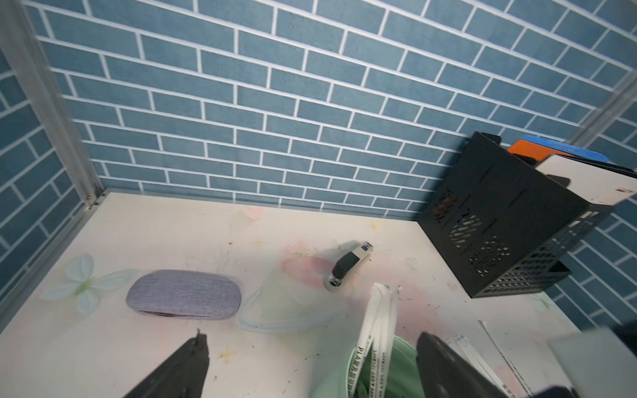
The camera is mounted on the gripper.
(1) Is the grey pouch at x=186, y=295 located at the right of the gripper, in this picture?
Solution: no
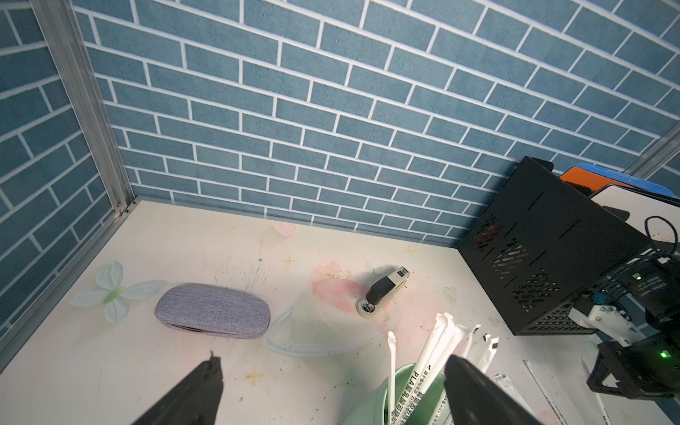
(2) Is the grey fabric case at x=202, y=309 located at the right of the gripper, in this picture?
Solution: no
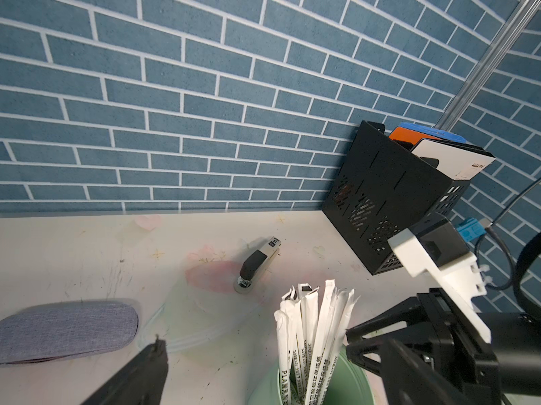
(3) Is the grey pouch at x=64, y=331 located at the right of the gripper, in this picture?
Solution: no
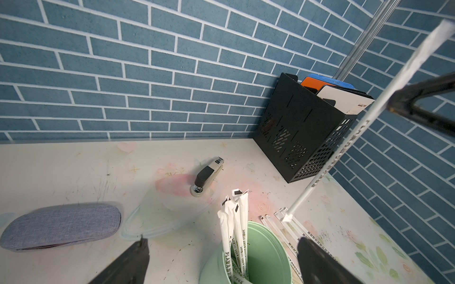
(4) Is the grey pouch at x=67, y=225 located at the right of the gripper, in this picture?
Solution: no
